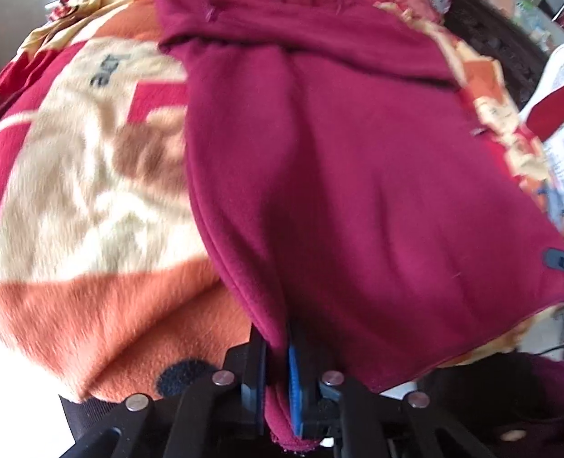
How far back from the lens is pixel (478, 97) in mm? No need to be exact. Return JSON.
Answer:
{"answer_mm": 407}
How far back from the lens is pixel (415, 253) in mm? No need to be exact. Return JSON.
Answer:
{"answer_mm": 168}
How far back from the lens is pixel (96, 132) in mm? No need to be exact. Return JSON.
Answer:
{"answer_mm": 155}
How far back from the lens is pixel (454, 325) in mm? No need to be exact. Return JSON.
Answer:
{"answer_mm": 156}
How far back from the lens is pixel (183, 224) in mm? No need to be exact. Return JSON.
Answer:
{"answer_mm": 138}
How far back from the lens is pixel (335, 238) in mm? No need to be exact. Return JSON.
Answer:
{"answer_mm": 161}
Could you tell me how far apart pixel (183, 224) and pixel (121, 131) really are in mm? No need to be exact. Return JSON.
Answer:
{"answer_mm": 96}
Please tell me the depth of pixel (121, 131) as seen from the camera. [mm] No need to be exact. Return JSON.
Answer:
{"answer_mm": 164}
